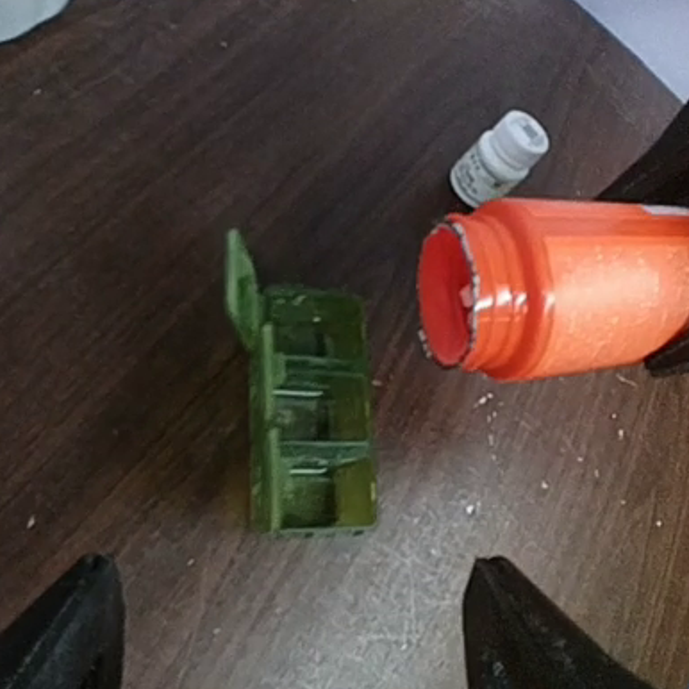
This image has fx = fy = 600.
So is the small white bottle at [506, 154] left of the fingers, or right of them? right
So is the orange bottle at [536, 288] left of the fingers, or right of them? right
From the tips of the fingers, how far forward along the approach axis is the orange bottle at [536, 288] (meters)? 0.070 m
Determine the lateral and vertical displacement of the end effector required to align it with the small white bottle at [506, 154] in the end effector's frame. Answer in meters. 0.099 m to the right, 0.031 m up
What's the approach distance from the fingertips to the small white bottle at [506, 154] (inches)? 8.1 in
